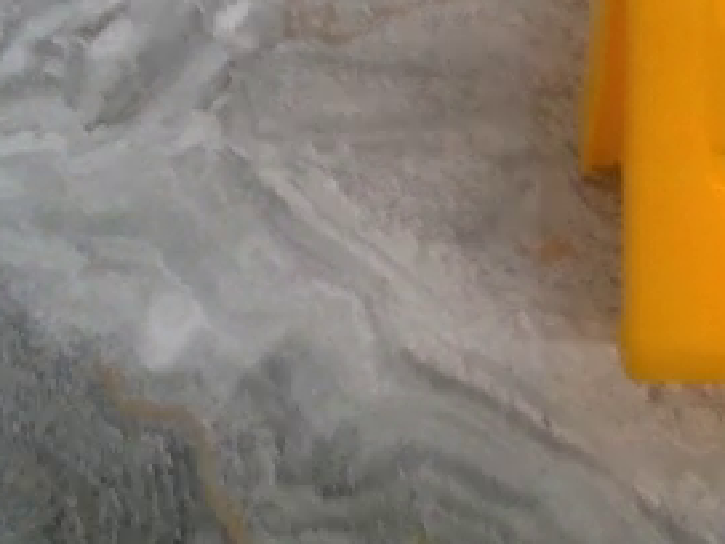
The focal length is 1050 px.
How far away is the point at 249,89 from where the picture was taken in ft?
0.684

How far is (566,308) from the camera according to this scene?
0.176 m

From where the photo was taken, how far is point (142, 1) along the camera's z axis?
0.225 metres

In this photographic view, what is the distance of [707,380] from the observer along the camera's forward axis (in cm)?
14.1

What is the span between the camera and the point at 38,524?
162 mm

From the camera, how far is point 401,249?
185 millimetres

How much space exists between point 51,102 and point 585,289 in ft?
0.367

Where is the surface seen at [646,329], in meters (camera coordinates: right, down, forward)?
(0.037, 0.007, 0.136)

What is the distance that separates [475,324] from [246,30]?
84 millimetres

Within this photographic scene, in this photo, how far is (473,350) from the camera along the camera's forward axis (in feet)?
0.567

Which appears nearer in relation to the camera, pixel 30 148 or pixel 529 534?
pixel 529 534

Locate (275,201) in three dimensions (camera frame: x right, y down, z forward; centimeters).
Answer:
(-1.6, -1.3, 19.3)

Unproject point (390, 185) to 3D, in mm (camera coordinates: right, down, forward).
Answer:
(5, -16, 193)

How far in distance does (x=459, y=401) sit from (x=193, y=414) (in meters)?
0.043

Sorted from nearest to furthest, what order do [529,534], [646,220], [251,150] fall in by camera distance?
[646,220]
[529,534]
[251,150]

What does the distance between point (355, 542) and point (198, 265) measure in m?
0.057

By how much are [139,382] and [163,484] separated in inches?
0.73

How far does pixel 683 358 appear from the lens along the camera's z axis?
138mm

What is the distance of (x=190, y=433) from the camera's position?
169 mm

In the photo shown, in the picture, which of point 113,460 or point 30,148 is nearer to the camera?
point 113,460

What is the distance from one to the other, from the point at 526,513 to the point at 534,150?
69 millimetres

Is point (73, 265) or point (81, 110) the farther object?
point (81, 110)

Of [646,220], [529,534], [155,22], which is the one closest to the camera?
[646,220]
